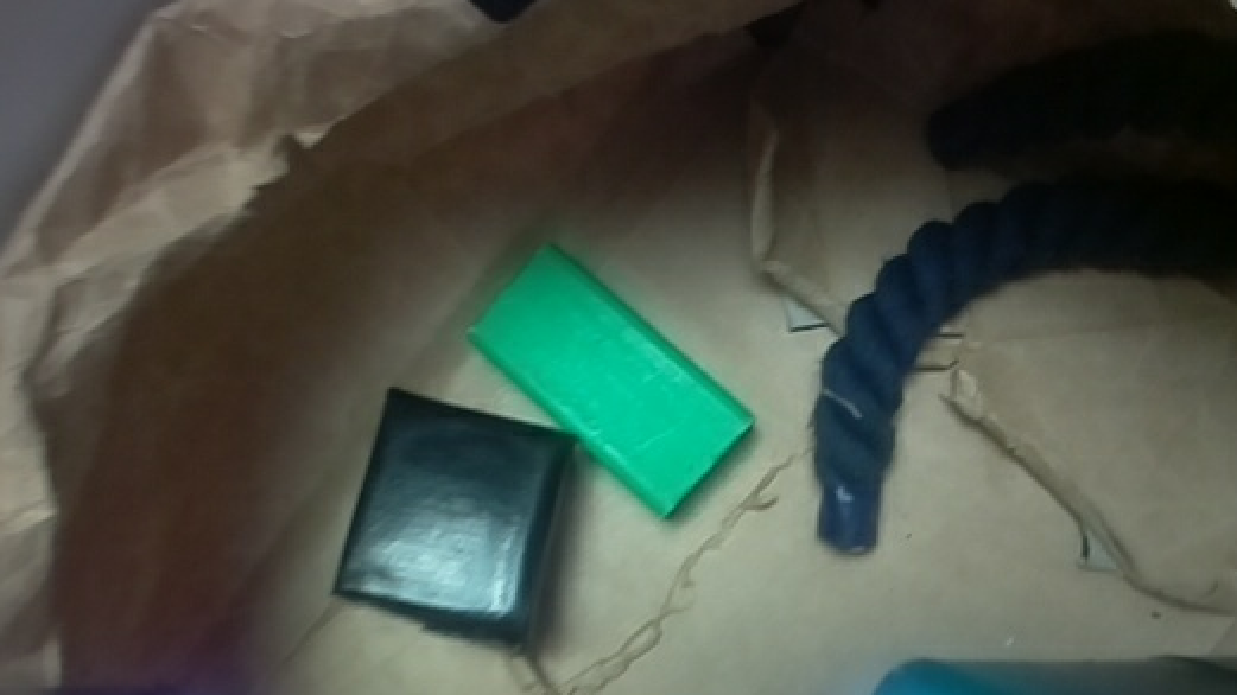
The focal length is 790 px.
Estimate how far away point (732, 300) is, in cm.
17.8
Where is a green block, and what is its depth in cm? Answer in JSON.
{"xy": [654, 418], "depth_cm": 16.6}
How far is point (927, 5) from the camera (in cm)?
15.4
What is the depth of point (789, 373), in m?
0.174
